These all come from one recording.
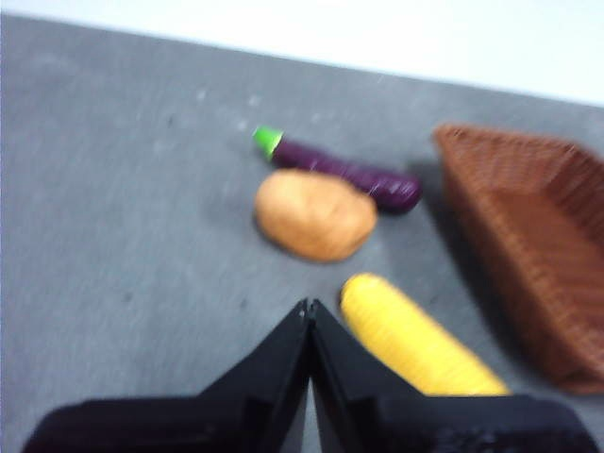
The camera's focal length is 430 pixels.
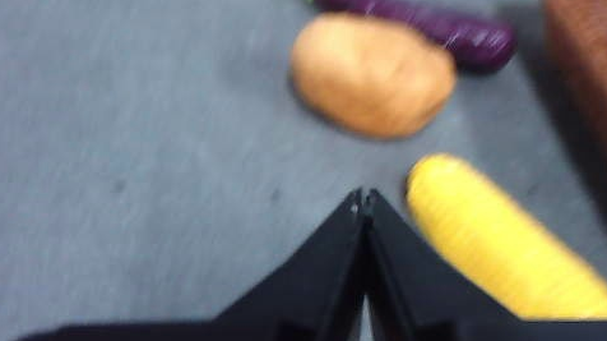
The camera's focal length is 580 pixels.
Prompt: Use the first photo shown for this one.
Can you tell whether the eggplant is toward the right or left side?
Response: right

